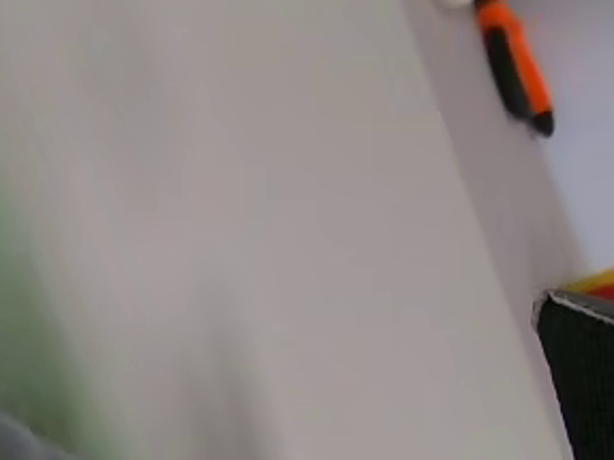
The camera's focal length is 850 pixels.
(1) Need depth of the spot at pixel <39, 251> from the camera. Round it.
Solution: 6 inches.
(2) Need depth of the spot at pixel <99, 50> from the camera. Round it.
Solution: 8 inches.
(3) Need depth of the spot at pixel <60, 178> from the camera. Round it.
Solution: 7 inches.
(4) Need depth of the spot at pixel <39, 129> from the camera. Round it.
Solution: 7 inches.
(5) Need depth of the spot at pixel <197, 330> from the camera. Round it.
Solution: 8 inches.
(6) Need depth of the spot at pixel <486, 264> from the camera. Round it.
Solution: 16 inches.
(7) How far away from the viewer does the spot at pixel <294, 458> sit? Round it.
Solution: 8 inches.
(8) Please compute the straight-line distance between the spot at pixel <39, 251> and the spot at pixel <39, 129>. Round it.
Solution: 1 inch.
